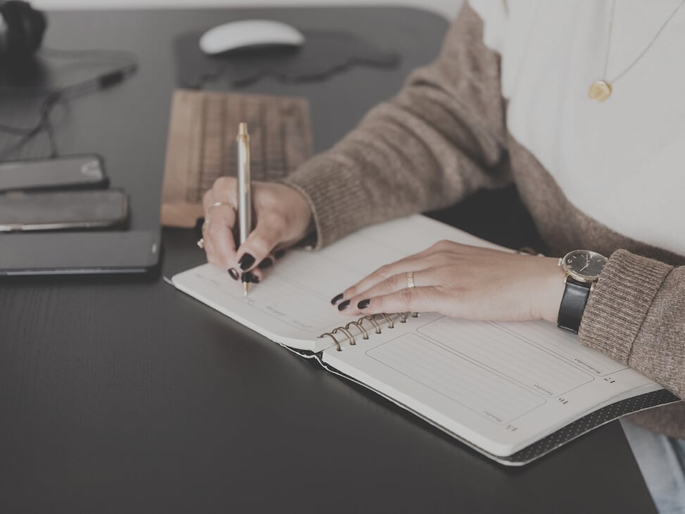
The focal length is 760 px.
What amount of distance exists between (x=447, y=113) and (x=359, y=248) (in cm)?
28

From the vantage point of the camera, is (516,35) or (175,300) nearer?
(175,300)

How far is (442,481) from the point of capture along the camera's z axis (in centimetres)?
57

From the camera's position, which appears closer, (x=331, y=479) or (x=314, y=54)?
(x=331, y=479)

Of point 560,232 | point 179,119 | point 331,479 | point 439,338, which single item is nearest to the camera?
point 331,479

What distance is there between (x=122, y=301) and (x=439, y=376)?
0.33 metres

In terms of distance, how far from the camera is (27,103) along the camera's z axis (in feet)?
3.87

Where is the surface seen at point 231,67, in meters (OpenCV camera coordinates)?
(-0.19, -0.33, 1.34)

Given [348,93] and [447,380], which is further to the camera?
[348,93]

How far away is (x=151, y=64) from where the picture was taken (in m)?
1.33

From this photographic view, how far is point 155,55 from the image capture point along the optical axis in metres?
1.37

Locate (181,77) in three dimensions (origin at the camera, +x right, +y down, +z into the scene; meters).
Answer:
(-0.27, -0.30, 1.28)

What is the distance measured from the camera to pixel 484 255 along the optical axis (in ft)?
2.52

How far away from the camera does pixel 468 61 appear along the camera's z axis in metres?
1.01

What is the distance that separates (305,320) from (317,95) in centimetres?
62

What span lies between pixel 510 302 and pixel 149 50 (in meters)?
0.94

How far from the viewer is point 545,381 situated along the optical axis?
0.64 meters

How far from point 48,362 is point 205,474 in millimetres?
205

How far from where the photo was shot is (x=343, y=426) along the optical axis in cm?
62

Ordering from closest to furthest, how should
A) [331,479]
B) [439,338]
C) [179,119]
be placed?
[331,479] → [439,338] → [179,119]

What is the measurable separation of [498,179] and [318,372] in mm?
498

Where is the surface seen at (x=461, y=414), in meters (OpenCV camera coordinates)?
(0.09, 0.12, 0.60)

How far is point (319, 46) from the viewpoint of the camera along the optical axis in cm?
142
